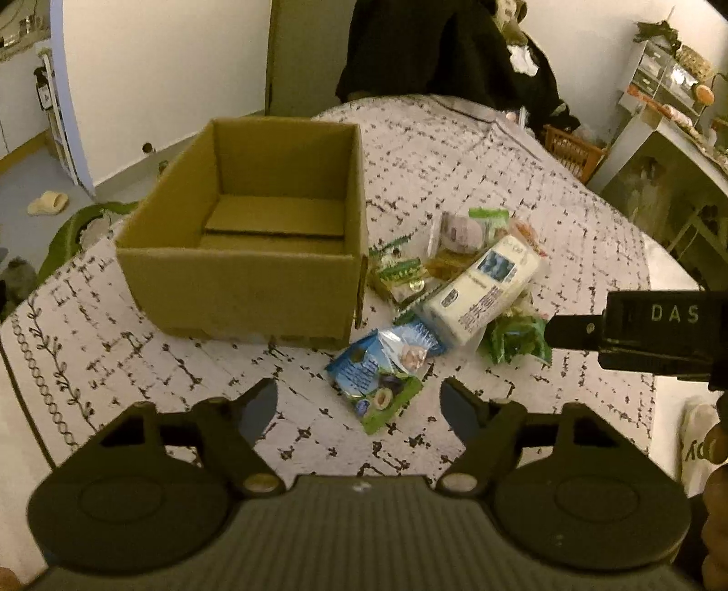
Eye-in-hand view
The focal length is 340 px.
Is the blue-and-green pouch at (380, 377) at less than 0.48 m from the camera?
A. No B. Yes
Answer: B
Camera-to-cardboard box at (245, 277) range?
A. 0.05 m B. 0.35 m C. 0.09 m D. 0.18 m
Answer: D
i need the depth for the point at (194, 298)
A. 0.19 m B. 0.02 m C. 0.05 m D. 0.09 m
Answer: A
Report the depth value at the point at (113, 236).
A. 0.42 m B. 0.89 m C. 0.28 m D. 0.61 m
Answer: C
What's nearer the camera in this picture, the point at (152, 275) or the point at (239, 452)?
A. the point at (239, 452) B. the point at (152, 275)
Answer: A
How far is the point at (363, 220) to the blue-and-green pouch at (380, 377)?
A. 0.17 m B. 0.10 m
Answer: B
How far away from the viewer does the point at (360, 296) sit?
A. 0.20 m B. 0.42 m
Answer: A
